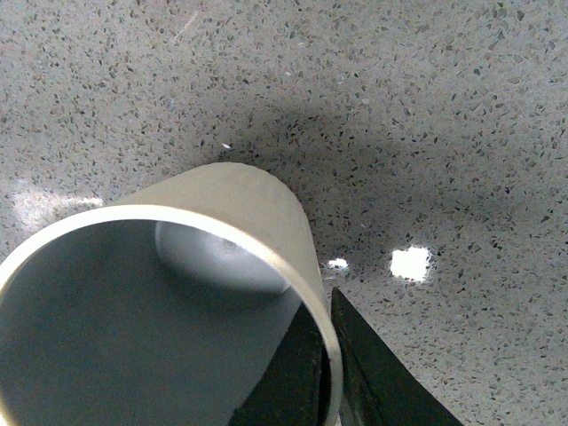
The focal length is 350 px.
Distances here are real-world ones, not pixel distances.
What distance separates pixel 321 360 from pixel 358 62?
0.12m

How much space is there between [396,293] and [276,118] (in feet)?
0.33

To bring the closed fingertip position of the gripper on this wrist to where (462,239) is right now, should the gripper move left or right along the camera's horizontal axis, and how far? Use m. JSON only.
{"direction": "right", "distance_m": 0.072}

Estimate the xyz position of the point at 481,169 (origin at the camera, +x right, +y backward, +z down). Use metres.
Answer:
(0.084, -0.151, -0.021)

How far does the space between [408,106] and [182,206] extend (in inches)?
4.63

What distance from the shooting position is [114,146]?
0.578 ft

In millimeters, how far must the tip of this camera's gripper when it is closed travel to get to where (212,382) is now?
53

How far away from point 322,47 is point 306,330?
122 mm

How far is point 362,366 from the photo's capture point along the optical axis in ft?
0.23

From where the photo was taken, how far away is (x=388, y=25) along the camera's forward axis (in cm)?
14.5

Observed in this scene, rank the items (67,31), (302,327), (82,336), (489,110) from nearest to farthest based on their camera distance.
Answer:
1. (302,327)
2. (82,336)
3. (489,110)
4. (67,31)

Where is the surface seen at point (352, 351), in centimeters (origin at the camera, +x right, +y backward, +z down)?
(1.4, -7.3, 2.8)

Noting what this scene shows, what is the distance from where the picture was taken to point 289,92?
15.7 centimetres

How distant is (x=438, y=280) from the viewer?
163 millimetres

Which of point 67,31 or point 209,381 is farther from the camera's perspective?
point 67,31

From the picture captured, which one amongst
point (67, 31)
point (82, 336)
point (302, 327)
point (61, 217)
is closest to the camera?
point (302, 327)

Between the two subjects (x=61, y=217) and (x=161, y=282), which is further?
(x=61, y=217)

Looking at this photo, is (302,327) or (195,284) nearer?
(302,327)

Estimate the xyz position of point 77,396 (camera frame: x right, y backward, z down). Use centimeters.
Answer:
(-5.6, -9.5, 4.9)

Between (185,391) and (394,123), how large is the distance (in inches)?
5.19

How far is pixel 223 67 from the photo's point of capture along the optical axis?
0.16 meters

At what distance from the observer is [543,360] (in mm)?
163

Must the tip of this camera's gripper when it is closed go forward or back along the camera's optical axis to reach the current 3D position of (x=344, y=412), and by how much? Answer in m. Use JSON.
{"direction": "back", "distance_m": 0.021}

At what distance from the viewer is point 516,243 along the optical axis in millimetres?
154

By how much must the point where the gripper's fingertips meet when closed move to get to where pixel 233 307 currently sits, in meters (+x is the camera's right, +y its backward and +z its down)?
(-0.032, -0.065, 0.020)

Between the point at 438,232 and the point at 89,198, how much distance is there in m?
0.17

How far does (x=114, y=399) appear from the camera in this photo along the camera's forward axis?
0.334ft
